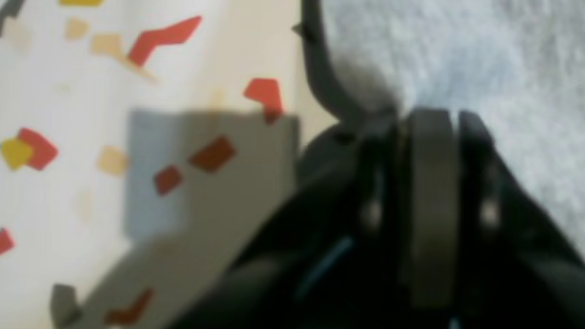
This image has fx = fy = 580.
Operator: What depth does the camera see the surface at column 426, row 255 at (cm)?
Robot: Roughly 9.1 centimeters.
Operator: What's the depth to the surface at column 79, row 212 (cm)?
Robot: 14.9 centimeters from the camera.
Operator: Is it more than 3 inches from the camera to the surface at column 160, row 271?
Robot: yep
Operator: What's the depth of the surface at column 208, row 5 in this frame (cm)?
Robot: Looks like 16.0 centimeters.
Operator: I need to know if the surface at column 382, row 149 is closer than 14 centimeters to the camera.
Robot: yep
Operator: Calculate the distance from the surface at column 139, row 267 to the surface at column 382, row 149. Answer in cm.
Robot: It comes to 6.9 centimeters.
